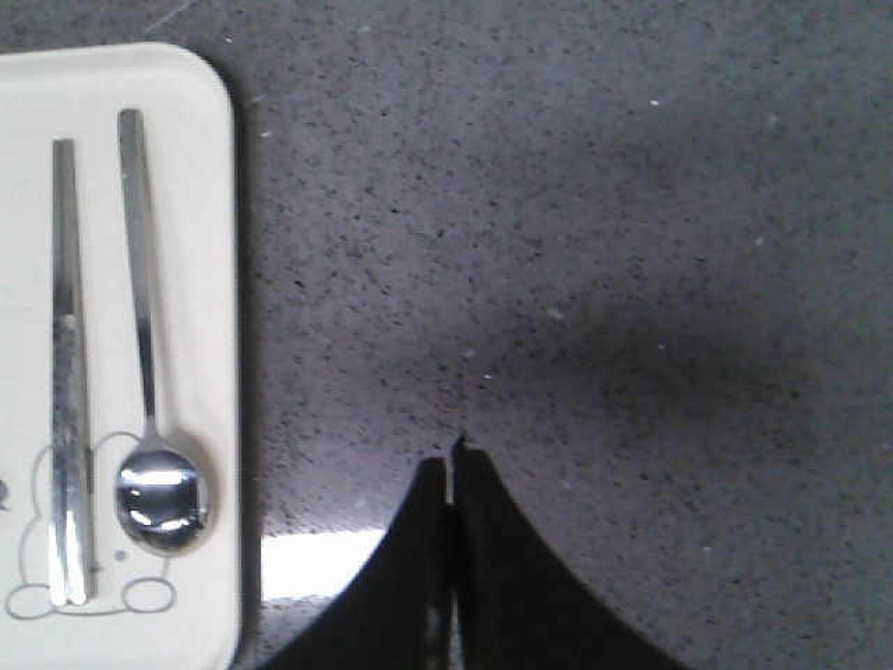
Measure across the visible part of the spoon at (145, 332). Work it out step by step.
Real span ≈ 18.2 cm
Edges: (123, 111), (167, 554)
Span in the image = √((167 - 123)² + (554 - 111)²) = 445 px
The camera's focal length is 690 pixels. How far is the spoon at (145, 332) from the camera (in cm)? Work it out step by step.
Distance = focal length · real span / span in the image = 690 · 18.2 / 445 = 28.2 cm
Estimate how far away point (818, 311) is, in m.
0.277
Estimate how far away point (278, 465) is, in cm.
27.8
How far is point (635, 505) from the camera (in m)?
0.272
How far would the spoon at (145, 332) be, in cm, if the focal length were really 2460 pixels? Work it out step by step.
Distance = focal length · real span / span in the image = 2460 · 18.2 / 445 = 100.6 cm
